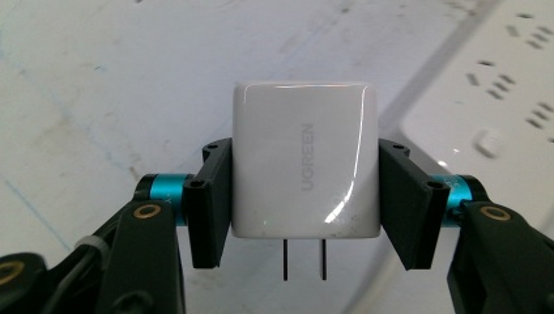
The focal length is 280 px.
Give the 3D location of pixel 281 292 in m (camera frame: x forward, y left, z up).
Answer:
(0.163, -0.003, -0.078)

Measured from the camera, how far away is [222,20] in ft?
0.662

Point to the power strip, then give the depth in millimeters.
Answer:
[497, 98], 157 millimeters

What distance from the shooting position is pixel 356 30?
199 millimetres

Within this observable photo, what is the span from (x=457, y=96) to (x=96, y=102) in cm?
22.4

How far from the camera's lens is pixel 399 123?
0.507 ft

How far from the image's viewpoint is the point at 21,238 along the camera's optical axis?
16.9cm

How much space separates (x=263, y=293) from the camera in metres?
0.163

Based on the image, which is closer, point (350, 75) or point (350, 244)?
point (350, 244)

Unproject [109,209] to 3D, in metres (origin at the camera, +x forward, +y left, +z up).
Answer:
(0.173, 0.103, -0.032)

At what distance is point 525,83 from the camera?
159mm

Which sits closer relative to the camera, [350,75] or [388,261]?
[388,261]

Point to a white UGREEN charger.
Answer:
(305,160)

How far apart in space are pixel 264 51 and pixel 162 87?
0.241 feet

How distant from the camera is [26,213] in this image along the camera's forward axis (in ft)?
0.566

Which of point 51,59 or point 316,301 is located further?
point 51,59

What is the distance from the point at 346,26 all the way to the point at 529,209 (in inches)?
6.06

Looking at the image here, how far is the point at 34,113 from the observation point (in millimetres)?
187

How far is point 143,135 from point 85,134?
0.125ft
